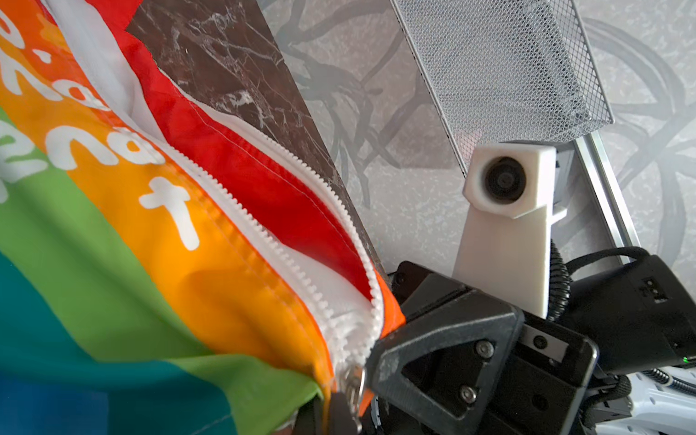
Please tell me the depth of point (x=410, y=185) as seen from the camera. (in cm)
63.2 cm
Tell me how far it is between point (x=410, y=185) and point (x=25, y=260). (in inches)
22.8 in
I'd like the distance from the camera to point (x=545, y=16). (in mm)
478 mm
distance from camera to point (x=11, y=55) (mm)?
151 mm
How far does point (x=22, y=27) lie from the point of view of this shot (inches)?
6.6 in
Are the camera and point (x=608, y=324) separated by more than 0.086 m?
Yes
